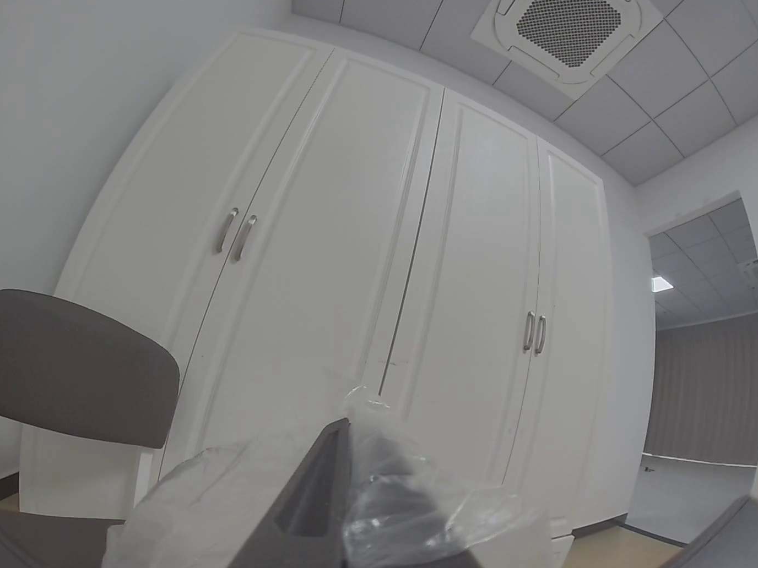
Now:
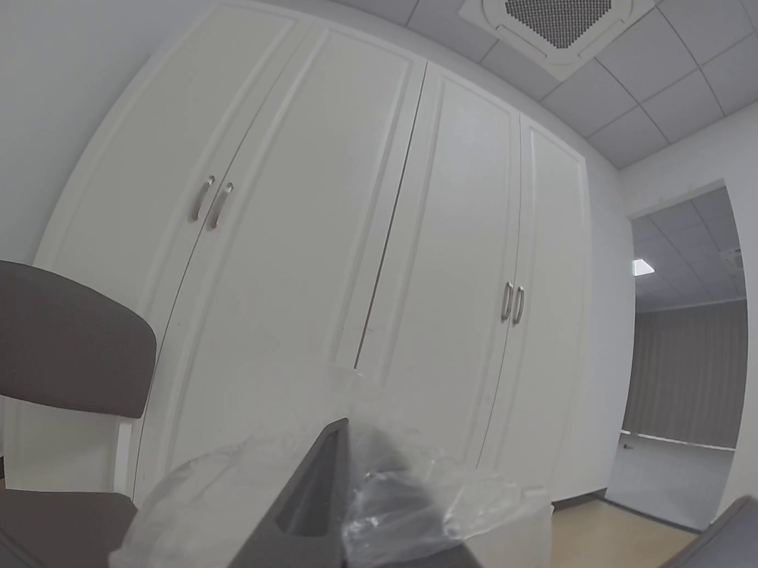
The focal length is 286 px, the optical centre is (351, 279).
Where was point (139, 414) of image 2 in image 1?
[160, 444]
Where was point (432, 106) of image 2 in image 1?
[451, 134]
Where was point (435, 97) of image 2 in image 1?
[453, 124]
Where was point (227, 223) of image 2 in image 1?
[251, 255]
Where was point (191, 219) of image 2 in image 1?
[215, 251]
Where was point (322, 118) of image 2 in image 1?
[343, 149]
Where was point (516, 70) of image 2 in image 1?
[529, 90]
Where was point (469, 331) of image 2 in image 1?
[492, 360]
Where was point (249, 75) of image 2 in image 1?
[270, 105]
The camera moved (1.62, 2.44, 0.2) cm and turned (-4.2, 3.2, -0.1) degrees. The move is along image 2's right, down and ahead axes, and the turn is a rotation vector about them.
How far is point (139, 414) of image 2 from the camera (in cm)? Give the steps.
In image 1: (160, 444)
Lens distortion: too large to triangulate
Depth ≈ 42.7 cm
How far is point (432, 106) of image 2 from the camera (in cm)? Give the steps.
In image 1: (451, 134)
Lens distortion: too large to triangulate
Depth ≈ 76.8 cm
